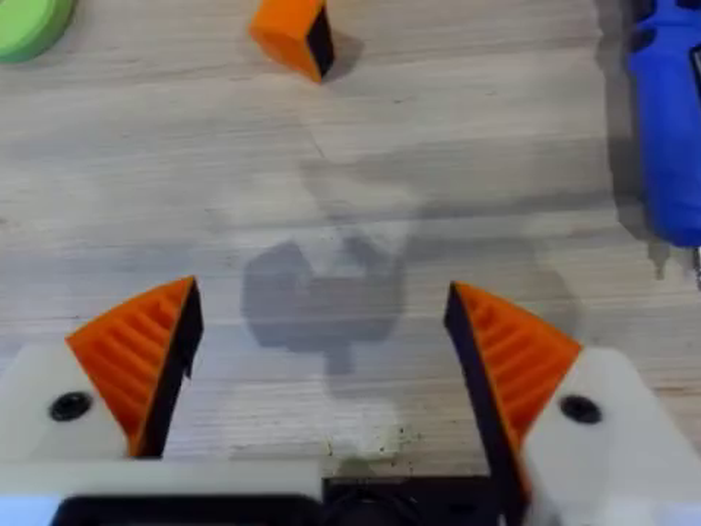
<question>Which has the lower depth value, point 64,25 or point 143,332?</question>
<answer>point 143,332</answer>
<question>What is the depth value of point 221,103 in m?</question>
<answer>0.304 meters</answer>
<question>Give the depth of point 549,34 relative to the camera. Answer in m.</question>
<answer>0.294 meters</answer>
<question>In this picture, how far from the camera is point 489,123 in m?</question>
<answer>0.302 meters</answer>
<question>How far off is point 672,256 from whoever took this picture in m?</question>
<answer>0.309 meters</answer>
<question>What is the depth value of point 314,290 in m?</question>
<answer>0.318 meters</answer>
